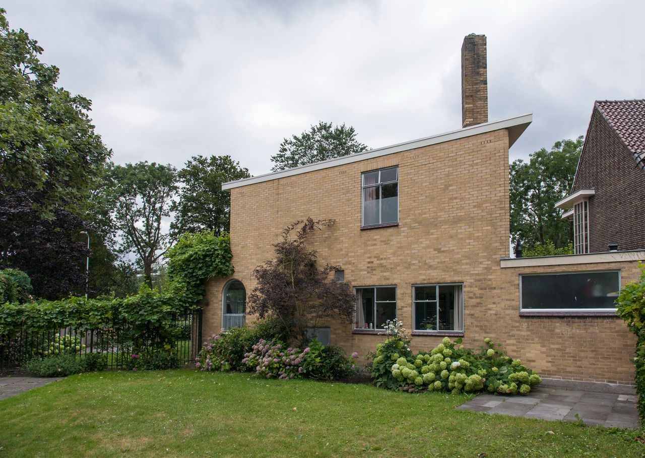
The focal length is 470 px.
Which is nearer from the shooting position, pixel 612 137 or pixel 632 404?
pixel 632 404

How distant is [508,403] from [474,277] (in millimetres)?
3560

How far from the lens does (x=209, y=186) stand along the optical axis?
36.6 meters

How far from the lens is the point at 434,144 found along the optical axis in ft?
41.8

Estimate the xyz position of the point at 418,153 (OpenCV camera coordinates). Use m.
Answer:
(2.68, -2.10, 13.04)

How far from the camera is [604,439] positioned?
20.2 feet

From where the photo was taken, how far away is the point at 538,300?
10.6 meters

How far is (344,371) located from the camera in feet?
39.4

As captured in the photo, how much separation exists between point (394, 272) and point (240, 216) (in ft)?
21.4

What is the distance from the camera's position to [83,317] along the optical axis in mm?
14695

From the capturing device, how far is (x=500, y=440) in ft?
20.6

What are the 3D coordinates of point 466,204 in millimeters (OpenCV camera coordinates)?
(3681, -617, 11906)

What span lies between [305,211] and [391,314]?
4.41 m

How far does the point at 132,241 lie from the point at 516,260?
39221 millimetres

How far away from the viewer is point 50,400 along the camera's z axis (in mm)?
9828

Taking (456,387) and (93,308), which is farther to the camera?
(93,308)

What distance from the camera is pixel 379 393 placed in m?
9.95

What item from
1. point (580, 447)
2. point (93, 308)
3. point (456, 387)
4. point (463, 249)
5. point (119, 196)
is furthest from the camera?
point (119, 196)

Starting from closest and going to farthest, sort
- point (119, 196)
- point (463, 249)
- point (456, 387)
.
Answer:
1. point (456, 387)
2. point (463, 249)
3. point (119, 196)

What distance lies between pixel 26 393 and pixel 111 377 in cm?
238

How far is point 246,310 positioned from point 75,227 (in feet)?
53.9

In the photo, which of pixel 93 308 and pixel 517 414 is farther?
pixel 93 308

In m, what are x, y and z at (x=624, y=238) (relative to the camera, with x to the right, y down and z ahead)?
(10.29, 0.33, 15.94)
